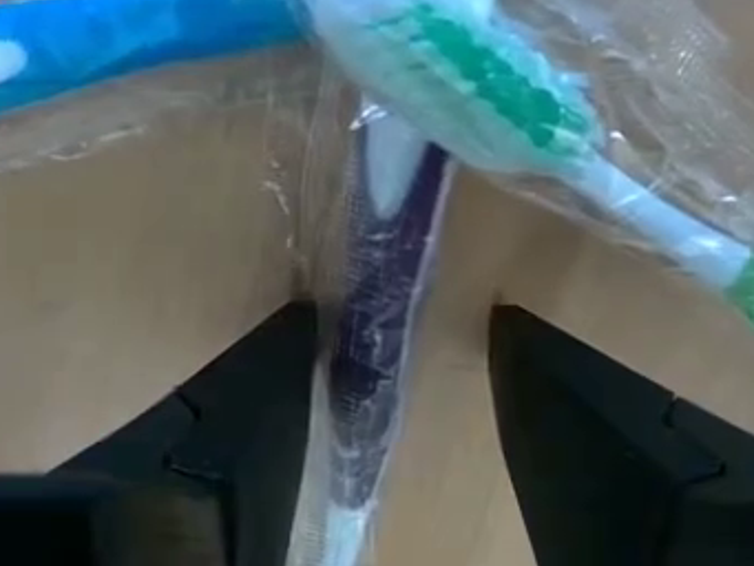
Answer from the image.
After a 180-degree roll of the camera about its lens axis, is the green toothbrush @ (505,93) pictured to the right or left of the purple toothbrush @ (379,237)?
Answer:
left
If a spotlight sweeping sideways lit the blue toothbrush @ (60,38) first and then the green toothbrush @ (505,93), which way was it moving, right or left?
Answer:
right
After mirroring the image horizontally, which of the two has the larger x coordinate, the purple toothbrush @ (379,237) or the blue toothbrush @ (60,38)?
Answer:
the blue toothbrush
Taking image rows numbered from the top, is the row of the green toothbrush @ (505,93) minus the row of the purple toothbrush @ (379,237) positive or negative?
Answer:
negative
